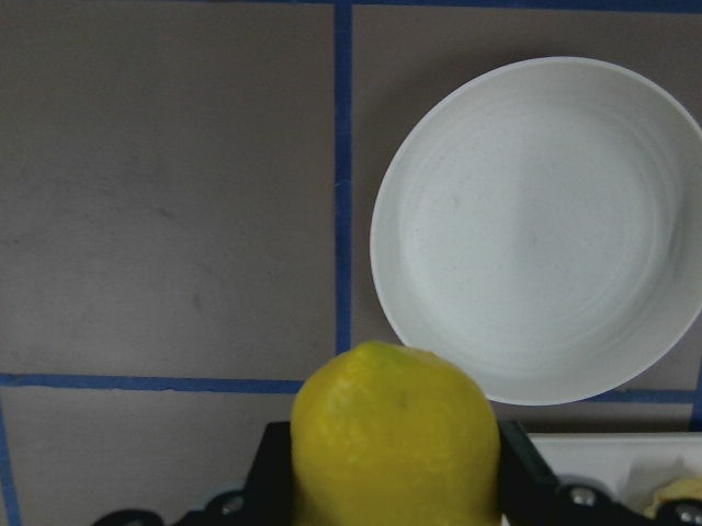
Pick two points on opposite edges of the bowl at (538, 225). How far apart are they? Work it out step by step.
Actual size ≈ 19.8 cm
Edges: (535, 59), (535, 404)
Apparent size = 404 - 59 = 345 px
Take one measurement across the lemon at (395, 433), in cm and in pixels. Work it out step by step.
Actual size ≈ 5.4 cm
Edges: (291, 433), (498, 433)
Apparent size = 498 - 291 = 207 px
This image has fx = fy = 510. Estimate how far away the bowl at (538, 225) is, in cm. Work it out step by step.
Distance from the camera = focal length × actual size / apparent size = 510 × 19.8 / 345 = 29.3 cm
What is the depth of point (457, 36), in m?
0.28
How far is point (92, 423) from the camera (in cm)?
34.8
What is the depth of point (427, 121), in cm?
26.7
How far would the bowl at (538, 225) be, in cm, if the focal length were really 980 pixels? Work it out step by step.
Distance from the camera = focal length × actual size / apparent size = 980 × 19.8 / 345 = 56.2 cm
